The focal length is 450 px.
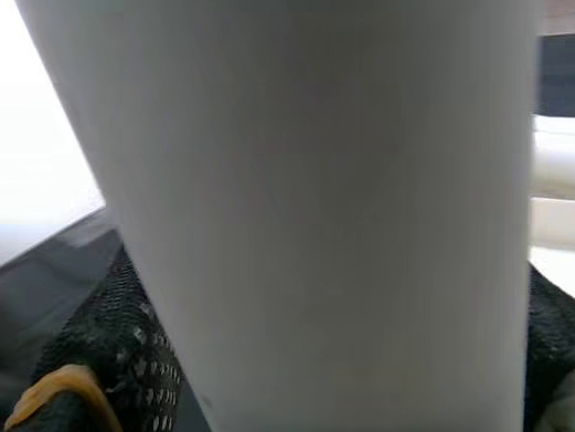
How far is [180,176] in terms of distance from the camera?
4.6 centimetres

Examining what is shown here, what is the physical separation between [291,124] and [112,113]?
0.02 m

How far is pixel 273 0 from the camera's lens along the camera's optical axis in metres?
0.04

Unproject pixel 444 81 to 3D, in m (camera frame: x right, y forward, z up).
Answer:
(0.014, 0.041, 0.012)

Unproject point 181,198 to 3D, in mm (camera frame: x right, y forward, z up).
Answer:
(-11, 47, 2)

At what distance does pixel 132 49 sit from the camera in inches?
1.58

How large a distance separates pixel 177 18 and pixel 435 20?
0.87 inches

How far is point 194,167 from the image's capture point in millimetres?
45

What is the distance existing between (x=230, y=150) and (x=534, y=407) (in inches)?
2.13

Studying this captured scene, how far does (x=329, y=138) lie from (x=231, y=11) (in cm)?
1.4

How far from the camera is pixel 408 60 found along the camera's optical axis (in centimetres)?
3.9

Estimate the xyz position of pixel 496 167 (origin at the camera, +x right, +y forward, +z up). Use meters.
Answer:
(0.021, 0.046, 0.005)

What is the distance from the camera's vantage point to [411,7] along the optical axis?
0.04 metres

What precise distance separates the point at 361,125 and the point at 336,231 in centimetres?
1.1

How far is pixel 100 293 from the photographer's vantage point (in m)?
0.06

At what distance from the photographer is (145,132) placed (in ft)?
0.15

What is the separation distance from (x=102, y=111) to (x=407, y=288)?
0.125ft

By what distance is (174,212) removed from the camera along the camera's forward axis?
4.9 cm
